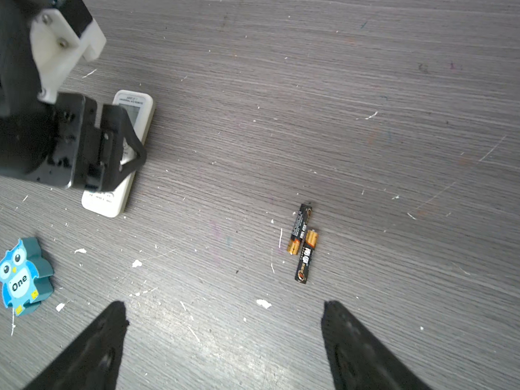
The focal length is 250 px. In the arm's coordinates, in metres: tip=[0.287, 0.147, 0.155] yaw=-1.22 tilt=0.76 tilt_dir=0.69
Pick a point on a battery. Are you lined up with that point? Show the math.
Battery: at (306, 209)
Where the gripper would land if lowered vertically: (269, 268)
Offset right in the image ~ 0.036 m
Offset up in the image ~ 0.050 m
Image right, in the arm's axes = (cos(yaw), sin(yaw)) = (cos(-1.22), sin(-1.22)) = (0.344, -0.939)
Image up, in the arm's axes = (-sin(yaw), cos(yaw)) = (0.939, 0.344)
Move = offset right * image right + offset up * image up = 0.036 * (0.344, -0.939) + 0.050 * (0.939, 0.344) = (0.059, -0.017) m
New position = tip + move = (0.287, 0.147) + (0.059, -0.017) = (0.346, 0.130) m
Length of the move = sqrt(0.059**2 + (-0.017)**2) = 0.061 m
Lined up (within 0.02 m)? 0.061 >= 0.02, so no
